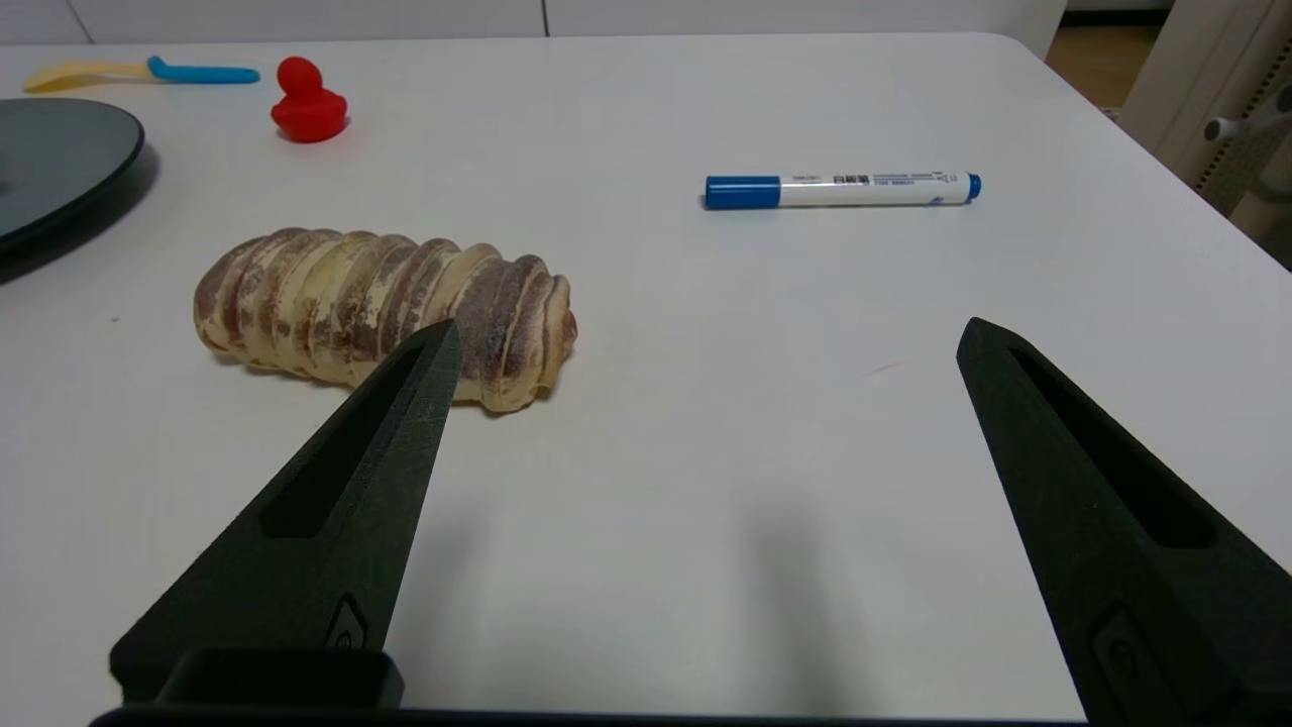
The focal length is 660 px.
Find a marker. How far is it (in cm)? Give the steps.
Pixel: (940, 188)
Edges: (705, 193), (980, 188)
Span in the image = sqrt((980 - 705)**2 + (193 - 188)**2) = 275 px
True span ~ 15.0 cm
Depth = focal length * true span / span in the image = 660 * 15.0 / 275 = 36.0 cm
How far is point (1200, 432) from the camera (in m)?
0.237
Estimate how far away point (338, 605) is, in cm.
7.7
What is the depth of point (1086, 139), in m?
0.423
